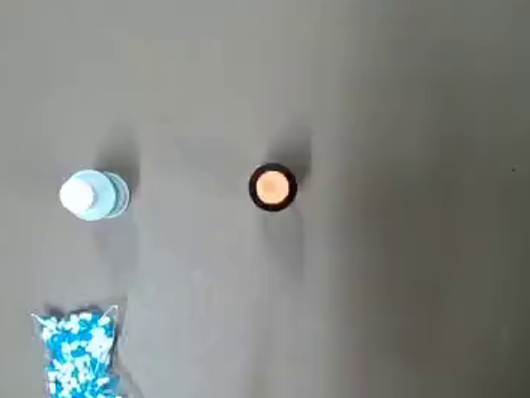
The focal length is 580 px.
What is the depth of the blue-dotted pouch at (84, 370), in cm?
60.5
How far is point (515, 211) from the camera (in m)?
0.62
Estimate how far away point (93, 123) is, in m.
0.58
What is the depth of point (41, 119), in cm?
58.0
